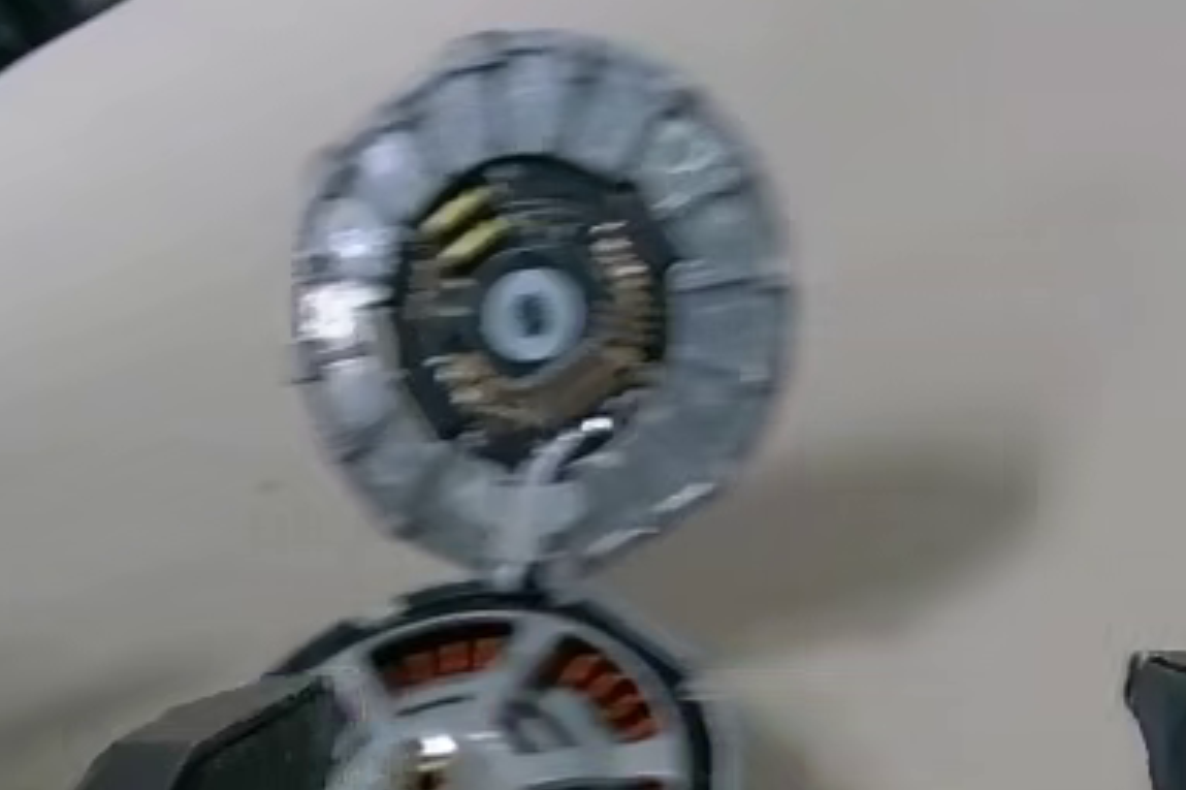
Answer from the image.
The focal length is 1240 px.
How wide must the gripper open to fit around the grey round lid? Tell me briefly.
Looks like 0.088 metres.
How far off is the grey round lid from whoever took this picture? Tell me briefly.
Approximately 0.212 metres.
